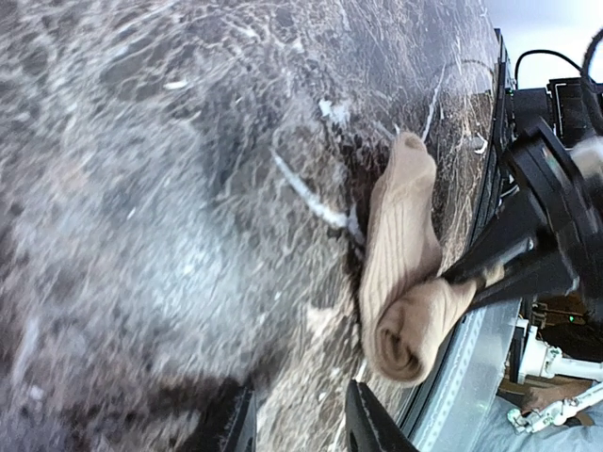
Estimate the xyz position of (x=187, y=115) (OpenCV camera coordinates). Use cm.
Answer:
(-2.7, -2.9, 7.8)

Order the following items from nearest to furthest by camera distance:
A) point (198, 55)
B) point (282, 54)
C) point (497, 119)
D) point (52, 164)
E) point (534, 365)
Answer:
1. point (52, 164)
2. point (198, 55)
3. point (282, 54)
4. point (497, 119)
5. point (534, 365)

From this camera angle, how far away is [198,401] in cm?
8.4

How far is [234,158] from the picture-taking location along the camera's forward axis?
89 mm

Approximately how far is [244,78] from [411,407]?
0.228 meters

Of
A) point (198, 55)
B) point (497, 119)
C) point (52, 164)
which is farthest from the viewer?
point (497, 119)

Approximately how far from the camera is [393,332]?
13.3 cm

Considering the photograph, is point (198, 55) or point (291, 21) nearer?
point (198, 55)

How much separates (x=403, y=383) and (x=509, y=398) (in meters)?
0.992

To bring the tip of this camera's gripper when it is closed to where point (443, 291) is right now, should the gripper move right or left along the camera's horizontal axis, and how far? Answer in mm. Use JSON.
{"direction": "right", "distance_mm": 69}

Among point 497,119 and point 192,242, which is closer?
point 192,242

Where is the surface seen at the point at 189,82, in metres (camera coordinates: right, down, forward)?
(-0.027, -0.038, 0.077)

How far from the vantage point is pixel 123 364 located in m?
0.069

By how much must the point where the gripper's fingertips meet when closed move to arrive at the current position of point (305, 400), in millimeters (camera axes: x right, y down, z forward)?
(3, 15, 24)

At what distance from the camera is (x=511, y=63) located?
449mm

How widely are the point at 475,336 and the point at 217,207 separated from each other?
31.5 centimetres

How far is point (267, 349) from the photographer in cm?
10.2

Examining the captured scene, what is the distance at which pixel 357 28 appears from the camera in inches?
4.96

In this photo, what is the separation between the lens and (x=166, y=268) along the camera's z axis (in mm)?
77

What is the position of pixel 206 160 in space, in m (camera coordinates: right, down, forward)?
(-0.023, -0.018, 0.083)

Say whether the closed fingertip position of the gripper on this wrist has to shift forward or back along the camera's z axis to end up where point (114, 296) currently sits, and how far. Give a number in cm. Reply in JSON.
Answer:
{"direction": "back", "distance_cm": 2.5}

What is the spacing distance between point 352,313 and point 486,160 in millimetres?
252

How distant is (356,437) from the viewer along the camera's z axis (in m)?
0.077

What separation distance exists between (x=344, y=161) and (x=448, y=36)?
19.3 centimetres

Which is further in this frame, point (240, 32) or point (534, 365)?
point (534, 365)

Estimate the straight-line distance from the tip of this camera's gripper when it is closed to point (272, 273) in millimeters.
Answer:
41

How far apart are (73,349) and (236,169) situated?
0.212 ft
